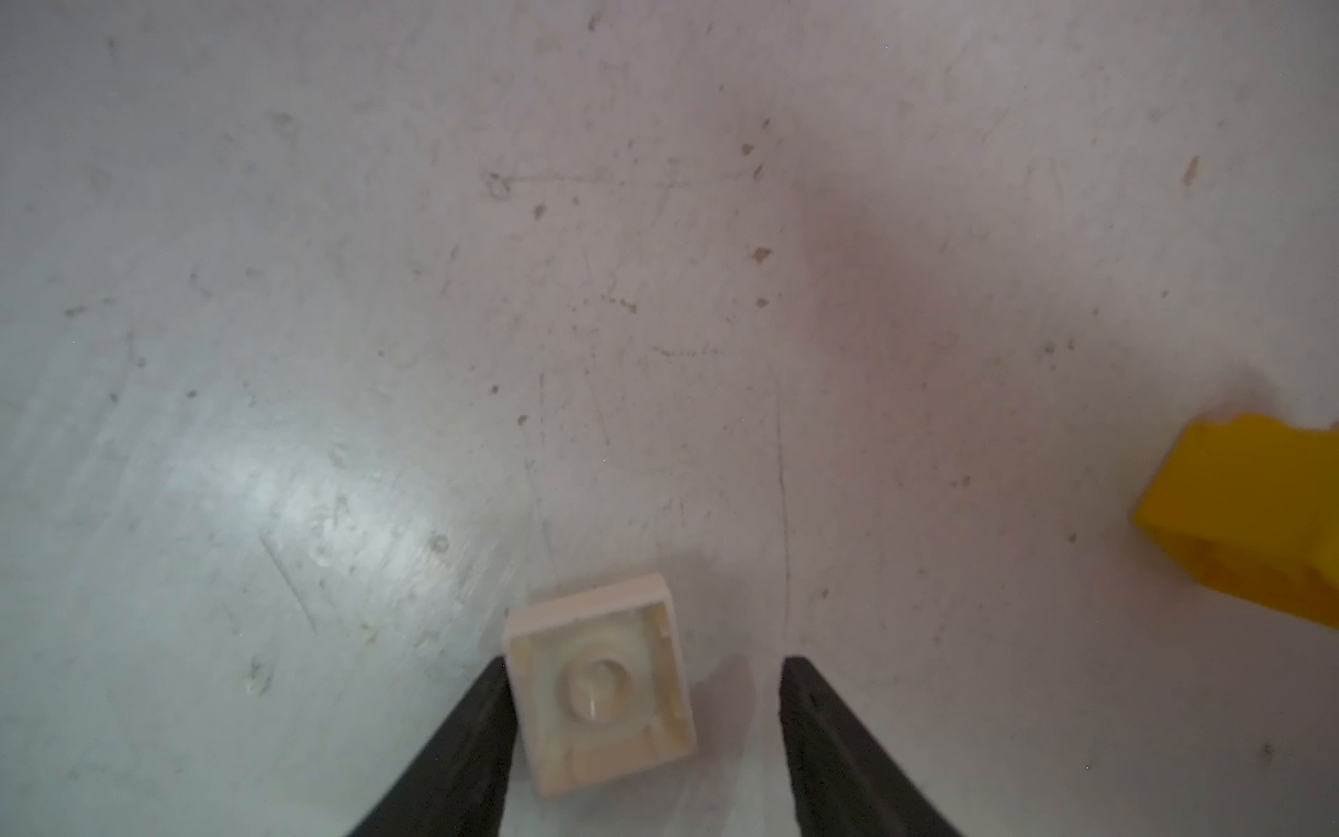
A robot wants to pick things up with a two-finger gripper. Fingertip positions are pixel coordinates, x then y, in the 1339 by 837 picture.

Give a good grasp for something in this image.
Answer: [[471, 706], [725, 633]]

